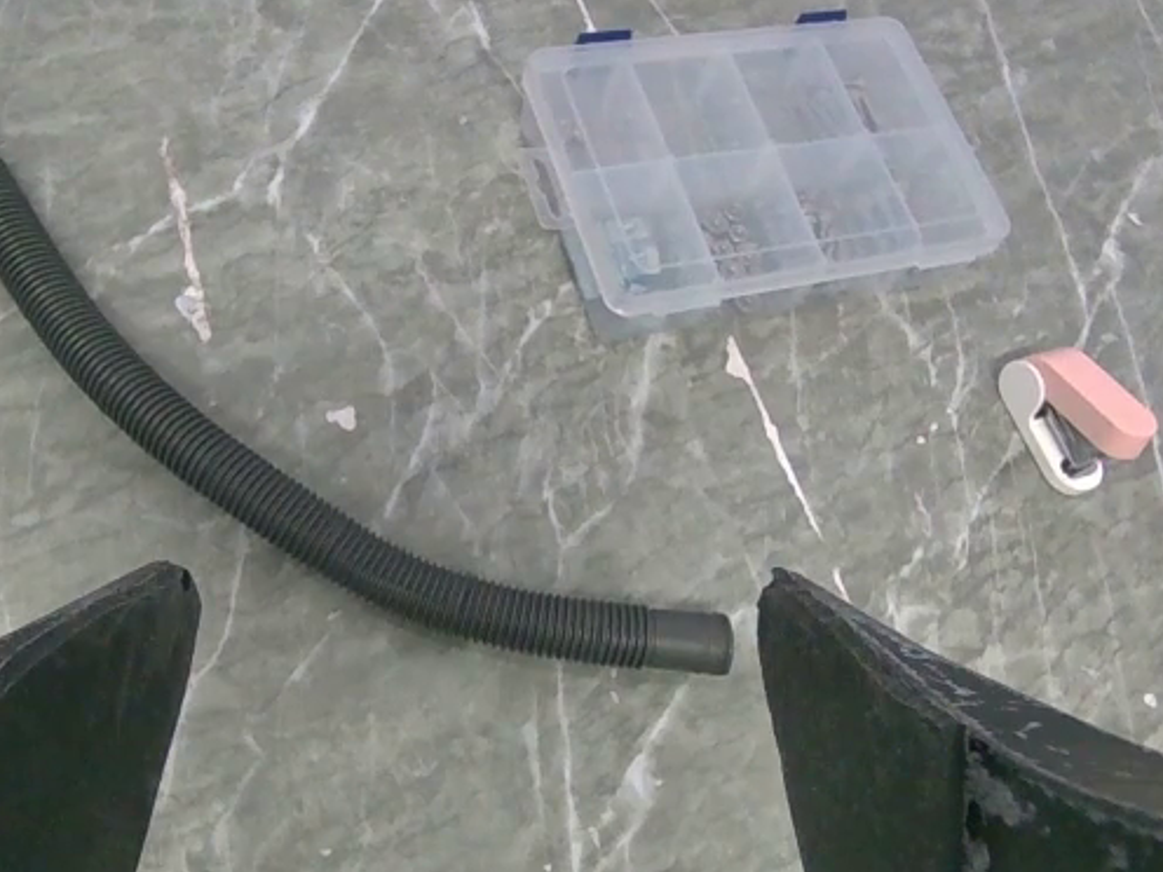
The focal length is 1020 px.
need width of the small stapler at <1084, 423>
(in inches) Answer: 1.8 inches
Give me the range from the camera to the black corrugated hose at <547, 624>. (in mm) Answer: 372 millimetres
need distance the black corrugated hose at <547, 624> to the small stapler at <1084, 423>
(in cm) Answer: 26.2 centimetres
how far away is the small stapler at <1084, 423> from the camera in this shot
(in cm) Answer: 44.4 centimetres
